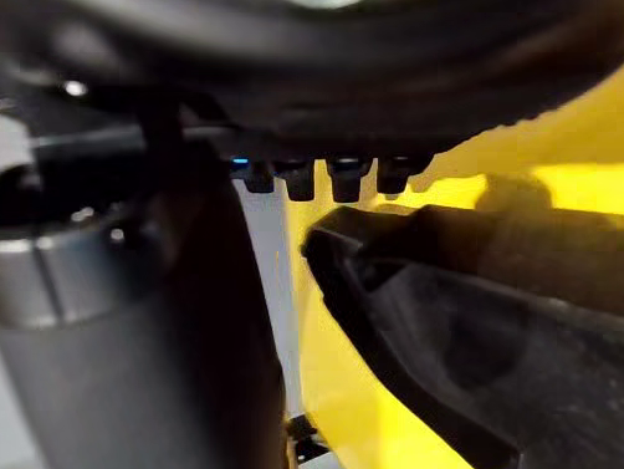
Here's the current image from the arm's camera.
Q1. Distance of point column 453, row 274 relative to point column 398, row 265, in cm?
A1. 1.6 centimeters

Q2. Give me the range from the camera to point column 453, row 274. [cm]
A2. 10.8 centimeters

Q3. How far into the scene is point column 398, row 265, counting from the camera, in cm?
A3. 11.7 centimeters

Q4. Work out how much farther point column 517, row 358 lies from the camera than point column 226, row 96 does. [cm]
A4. 3.5 centimeters

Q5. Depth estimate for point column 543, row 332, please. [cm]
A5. 9.3 centimeters

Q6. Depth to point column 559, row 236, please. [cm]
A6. 12.3 centimeters

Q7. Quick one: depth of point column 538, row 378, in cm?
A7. 9.5 centimeters

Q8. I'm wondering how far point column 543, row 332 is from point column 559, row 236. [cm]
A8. 4.3 centimeters

